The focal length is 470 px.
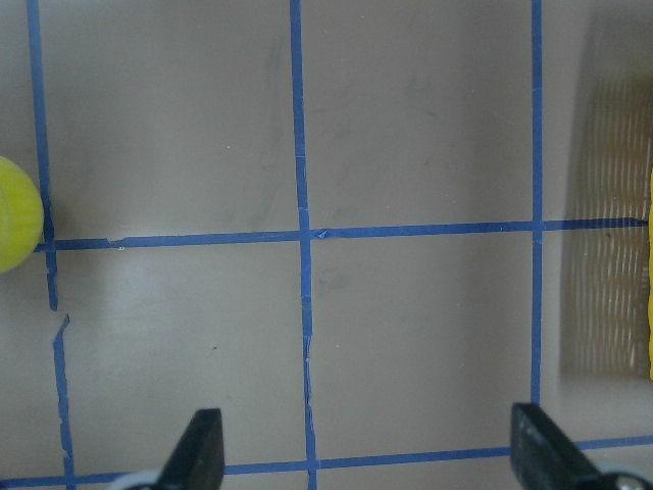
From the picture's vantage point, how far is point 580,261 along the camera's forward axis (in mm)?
490

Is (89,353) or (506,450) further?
(506,450)

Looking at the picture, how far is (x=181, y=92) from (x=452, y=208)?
0.287 m

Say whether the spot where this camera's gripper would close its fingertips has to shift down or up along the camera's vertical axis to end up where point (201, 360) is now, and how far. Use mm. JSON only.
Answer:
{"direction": "down", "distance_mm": 58}

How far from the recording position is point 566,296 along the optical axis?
49.3 centimetres

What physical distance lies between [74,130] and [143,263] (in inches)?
5.52

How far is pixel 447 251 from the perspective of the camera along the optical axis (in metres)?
0.481

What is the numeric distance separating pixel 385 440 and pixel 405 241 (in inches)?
8.23

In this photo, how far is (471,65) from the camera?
46.4cm

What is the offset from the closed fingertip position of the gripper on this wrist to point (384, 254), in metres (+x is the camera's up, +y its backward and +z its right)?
(0.048, -0.317, 0.044)

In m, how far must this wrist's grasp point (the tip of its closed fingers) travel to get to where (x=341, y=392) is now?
0.340

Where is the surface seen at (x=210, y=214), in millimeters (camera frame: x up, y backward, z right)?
(29, -462, -115)

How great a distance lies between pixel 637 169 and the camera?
0.485 m

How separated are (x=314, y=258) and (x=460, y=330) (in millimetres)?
168

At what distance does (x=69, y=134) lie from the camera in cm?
44.6

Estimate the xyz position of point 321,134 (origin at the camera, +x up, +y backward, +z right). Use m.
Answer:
(0.108, -0.462, -0.007)

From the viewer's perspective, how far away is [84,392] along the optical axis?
1.542 ft

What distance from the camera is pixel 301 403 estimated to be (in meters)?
0.486

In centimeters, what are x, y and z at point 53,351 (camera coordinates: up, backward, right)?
(-10.5, -46.4, -27.0)

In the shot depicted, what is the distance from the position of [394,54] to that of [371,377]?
0.322 metres

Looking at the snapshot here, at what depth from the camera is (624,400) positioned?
50.8 cm

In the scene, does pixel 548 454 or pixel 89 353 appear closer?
pixel 548 454

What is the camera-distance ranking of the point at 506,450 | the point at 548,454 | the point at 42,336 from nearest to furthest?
the point at 548,454
the point at 42,336
the point at 506,450

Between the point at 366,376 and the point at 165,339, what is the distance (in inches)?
8.09

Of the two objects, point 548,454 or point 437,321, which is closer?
point 548,454

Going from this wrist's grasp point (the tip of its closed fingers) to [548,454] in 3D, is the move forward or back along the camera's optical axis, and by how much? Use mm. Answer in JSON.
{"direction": "back", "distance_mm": 40}

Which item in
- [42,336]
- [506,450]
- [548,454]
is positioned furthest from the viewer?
[506,450]
